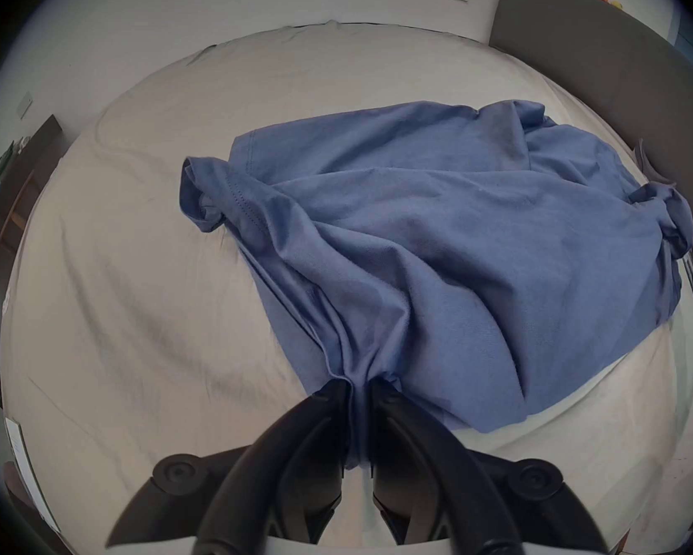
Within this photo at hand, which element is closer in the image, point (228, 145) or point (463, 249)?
point (463, 249)

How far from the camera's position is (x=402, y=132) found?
0.18m

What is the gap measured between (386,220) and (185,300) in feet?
0.45

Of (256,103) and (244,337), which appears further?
(256,103)

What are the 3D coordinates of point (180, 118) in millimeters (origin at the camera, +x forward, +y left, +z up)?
(239, 245, 230)

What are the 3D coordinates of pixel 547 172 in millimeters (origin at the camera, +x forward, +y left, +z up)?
(162, -197, 106)

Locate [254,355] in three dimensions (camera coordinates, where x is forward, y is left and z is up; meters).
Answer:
(0.113, 0.048, -0.040)

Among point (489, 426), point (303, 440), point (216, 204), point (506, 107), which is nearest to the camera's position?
point (303, 440)

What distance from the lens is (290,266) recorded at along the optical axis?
0.451 feet

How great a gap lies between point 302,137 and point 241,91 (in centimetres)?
20.6

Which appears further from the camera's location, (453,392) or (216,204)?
(216,204)

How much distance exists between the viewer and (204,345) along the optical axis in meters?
0.12

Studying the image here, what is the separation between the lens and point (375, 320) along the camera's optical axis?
4.77 inches

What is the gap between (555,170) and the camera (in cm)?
16.5

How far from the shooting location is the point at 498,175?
0.16 metres

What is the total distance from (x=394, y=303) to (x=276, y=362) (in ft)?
0.22

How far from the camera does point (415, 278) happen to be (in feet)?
0.42

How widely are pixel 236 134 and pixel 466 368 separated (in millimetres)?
281

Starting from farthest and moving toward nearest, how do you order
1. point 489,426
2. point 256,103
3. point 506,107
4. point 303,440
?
point 256,103
point 506,107
point 489,426
point 303,440

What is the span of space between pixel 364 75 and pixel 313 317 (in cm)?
34.4

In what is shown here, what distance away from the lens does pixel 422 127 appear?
18.8cm

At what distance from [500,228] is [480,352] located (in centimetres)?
9.1

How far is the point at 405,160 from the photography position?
0.568 feet
